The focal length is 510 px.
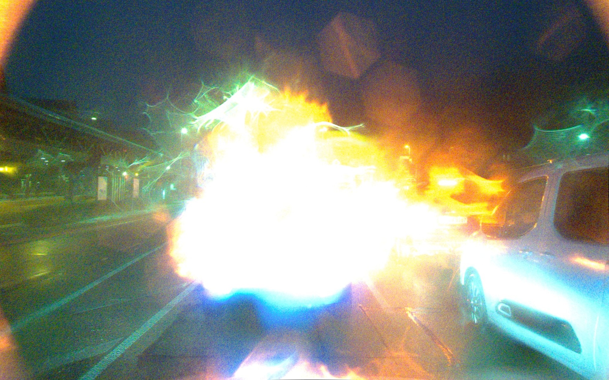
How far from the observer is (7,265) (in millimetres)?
9861

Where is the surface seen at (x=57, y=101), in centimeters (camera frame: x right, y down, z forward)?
(-1585, -514, 3216)

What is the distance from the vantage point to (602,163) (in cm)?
359

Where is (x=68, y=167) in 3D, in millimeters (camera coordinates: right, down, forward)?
(-12872, -972, 27322)

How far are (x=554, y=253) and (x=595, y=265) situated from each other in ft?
1.78

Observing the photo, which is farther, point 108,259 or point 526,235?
point 108,259

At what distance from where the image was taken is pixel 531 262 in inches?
173

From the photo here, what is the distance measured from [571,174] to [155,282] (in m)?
6.45

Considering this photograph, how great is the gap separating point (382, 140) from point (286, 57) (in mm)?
44831

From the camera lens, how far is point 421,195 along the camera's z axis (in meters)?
9.80

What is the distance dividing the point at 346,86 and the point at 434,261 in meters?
40.9

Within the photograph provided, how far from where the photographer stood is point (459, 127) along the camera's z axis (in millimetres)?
37607

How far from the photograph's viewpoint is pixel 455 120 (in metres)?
38.0

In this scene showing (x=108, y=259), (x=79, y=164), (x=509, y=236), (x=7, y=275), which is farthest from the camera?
(x=79, y=164)

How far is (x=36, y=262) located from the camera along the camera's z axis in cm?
1038

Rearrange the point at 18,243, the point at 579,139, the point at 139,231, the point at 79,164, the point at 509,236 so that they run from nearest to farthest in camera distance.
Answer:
the point at 579,139, the point at 509,236, the point at 18,243, the point at 139,231, the point at 79,164

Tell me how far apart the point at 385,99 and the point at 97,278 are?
4322 centimetres

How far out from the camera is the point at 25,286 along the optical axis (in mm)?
7940

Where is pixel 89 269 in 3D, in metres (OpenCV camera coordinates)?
(-4.02, 1.44, 9.34)

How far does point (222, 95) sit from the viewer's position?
23.3 m

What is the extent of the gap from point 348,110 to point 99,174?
25791mm

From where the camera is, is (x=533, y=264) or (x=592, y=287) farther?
(x=533, y=264)

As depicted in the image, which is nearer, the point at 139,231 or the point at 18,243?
the point at 18,243
